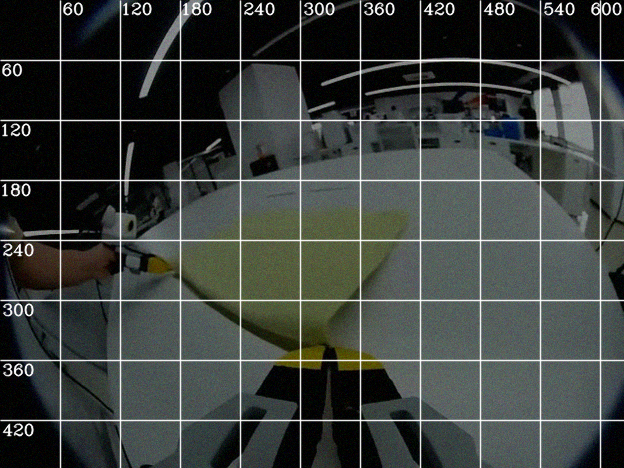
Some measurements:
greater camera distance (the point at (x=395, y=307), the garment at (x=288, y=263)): the garment at (x=288, y=263)
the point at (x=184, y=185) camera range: 4807 mm
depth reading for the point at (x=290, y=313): 141 mm
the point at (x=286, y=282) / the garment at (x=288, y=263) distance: 28 mm
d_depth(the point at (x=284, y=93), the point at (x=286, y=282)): 2687 mm
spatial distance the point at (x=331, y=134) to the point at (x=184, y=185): 4739 mm
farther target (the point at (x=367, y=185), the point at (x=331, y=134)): the point at (x=331, y=134)
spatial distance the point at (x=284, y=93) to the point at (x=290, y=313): 3954 mm
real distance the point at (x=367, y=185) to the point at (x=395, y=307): 337 mm
